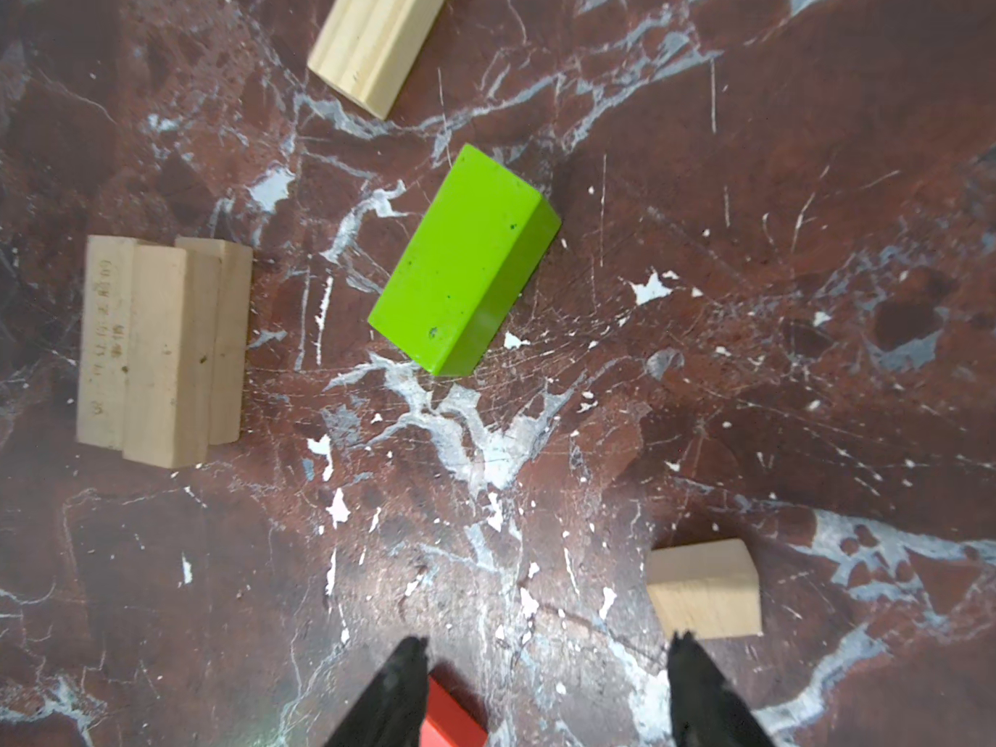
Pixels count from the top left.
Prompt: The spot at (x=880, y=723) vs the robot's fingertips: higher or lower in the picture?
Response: Lower.

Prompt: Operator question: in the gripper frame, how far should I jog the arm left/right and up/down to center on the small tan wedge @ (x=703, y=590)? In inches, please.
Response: Right: 1.8 inches and down: 0.9 inches.

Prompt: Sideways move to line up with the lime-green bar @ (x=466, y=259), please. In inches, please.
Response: Left: 0.8 inches.

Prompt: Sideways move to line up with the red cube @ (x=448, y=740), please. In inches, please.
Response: Left: 1.2 inches.

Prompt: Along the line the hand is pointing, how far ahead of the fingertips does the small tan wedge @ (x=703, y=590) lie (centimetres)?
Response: 3.5 centimetres.

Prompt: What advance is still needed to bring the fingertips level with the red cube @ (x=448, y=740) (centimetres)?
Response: 3.7 centimetres.

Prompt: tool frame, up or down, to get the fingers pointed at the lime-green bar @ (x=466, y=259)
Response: Up.

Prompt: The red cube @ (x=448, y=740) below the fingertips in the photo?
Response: Yes.

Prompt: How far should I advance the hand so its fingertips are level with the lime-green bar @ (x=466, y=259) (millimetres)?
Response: 87 millimetres.

